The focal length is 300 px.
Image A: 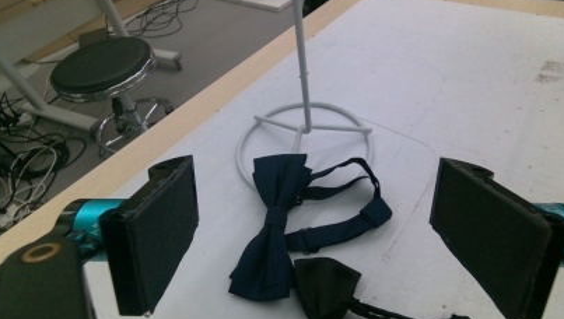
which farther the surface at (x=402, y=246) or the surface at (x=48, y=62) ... the surface at (x=48, y=62)
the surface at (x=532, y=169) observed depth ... 26.1 cm
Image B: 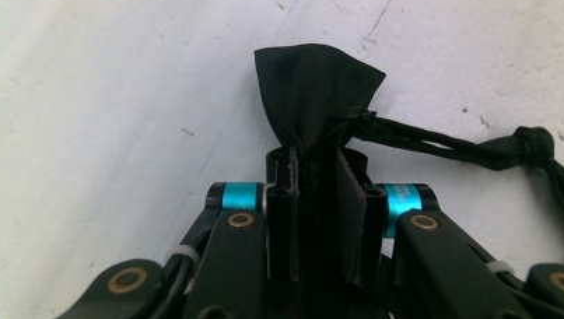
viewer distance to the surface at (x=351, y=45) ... 12.4 cm
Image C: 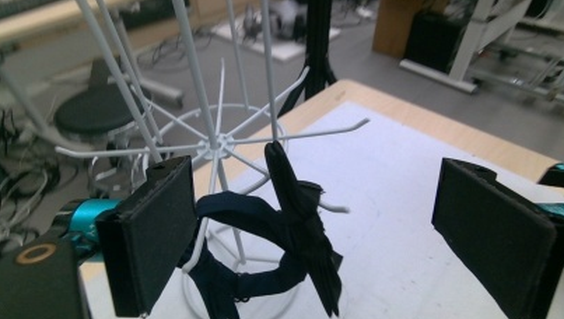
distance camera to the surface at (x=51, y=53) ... 143.6 cm
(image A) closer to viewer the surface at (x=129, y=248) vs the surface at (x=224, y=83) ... the surface at (x=129, y=248)
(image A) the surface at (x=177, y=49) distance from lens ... 183.1 cm
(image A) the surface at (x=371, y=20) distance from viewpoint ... 46.9 cm
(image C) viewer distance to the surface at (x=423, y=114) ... 61.7 cm
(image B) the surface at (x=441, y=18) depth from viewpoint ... 12.5 cm
